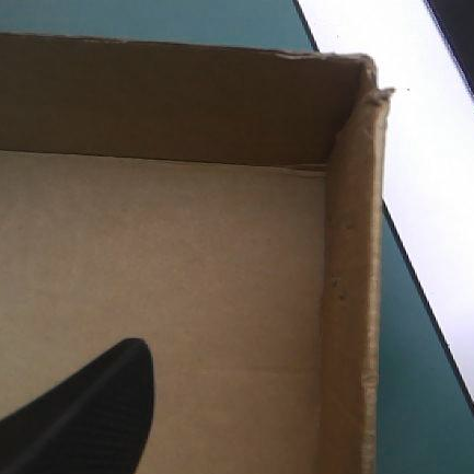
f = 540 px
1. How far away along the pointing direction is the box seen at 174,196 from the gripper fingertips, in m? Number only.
0.146
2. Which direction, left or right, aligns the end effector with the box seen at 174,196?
left
